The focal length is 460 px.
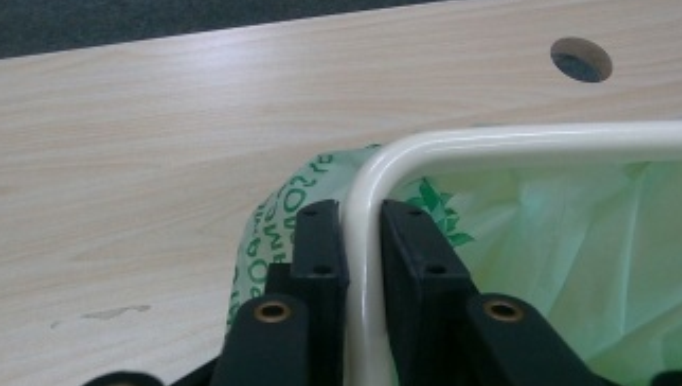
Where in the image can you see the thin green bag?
[615, 259]

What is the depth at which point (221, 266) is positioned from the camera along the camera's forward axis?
0.860 ft

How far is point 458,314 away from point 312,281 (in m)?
0.02

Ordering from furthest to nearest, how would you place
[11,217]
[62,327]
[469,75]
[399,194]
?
[469,75] → [11,217] → [62,327] → [399,194]

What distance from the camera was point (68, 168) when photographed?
28.3cm

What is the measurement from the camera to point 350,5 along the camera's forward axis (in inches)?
53.51

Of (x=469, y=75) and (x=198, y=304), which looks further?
(x=469, y=75)

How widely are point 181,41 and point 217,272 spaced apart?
189 mm

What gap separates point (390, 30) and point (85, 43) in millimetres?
1107

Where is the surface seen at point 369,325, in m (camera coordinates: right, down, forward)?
(0.005, 0.025, 0.085)

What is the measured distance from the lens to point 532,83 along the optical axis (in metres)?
0.36

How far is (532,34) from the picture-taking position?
38.8 cm

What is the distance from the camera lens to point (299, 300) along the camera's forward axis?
0.07m

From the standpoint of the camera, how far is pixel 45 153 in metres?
0.29

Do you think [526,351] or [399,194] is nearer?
[526,351]

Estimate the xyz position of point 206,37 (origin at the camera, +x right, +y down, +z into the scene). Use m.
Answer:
(-0.103, -0.119, 0.352)

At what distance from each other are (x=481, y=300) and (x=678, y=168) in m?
0.10

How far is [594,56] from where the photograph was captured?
0.39 meters
